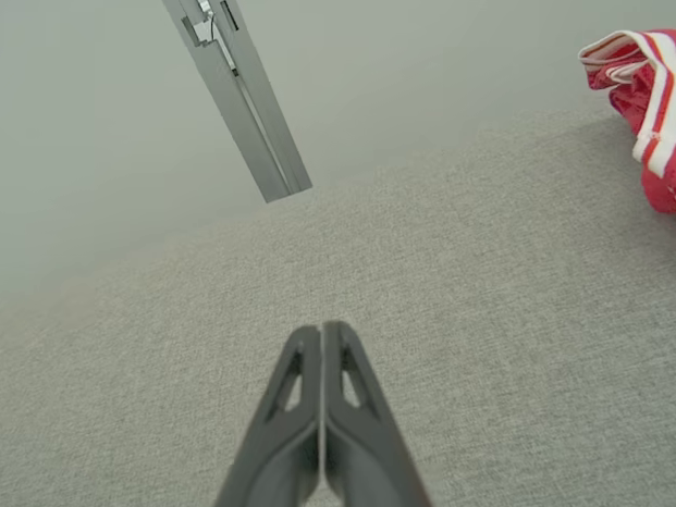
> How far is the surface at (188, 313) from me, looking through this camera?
It's roughly 34.9cm from the lens.
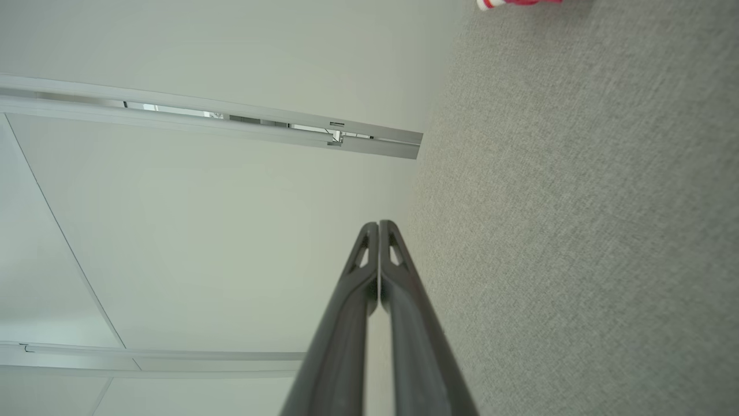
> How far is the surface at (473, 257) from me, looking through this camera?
It's roughly 24.9cm from the lens.
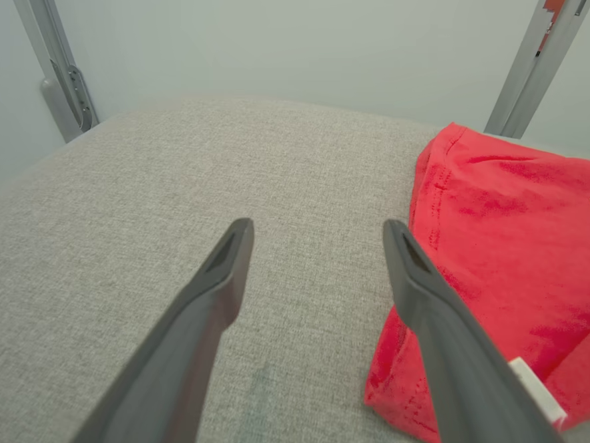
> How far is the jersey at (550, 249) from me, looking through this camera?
It's roughly 20.5cm from the lens.
